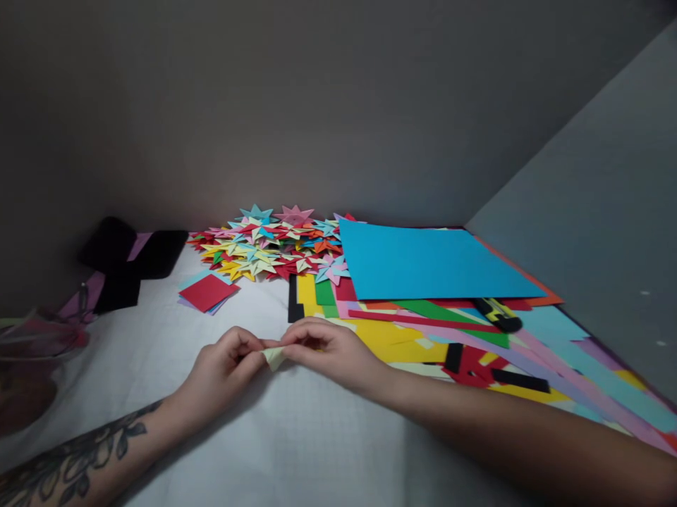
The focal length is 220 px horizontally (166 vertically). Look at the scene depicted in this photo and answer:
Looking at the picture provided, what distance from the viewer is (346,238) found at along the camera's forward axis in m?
0.434

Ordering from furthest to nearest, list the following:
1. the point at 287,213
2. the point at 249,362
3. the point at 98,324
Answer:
the point at 287,213 → the point at 98,324 → the point at 249,362

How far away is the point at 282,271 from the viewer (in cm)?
39.0

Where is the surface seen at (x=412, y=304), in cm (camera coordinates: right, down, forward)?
(10.9, 10.5, 38.5)

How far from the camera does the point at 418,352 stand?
1.090 feet

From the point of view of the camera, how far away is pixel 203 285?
33.9 cm

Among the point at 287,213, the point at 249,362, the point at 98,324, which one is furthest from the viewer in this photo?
the point at 287,213

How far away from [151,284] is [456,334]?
49.2cm

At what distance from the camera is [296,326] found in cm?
25.8

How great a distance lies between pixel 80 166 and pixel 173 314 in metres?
0.713

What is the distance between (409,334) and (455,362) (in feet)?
0.204

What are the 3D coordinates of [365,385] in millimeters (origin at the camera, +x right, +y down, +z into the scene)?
(25, 176, 237)

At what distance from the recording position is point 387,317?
35.9 cm

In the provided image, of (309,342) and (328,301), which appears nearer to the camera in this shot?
(309,342)

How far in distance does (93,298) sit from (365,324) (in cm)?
44.7

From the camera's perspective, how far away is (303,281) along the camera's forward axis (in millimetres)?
389

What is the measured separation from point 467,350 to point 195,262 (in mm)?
467

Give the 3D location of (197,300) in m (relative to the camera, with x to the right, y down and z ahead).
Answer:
(-0.225, 0.104, 0.314)

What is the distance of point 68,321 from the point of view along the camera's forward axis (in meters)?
0.243

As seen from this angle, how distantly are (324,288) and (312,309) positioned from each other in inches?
2.15

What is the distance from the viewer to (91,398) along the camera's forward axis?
0.193m

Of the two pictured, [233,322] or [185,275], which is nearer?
[233,322]

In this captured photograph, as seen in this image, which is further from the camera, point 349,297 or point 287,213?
point 287,213
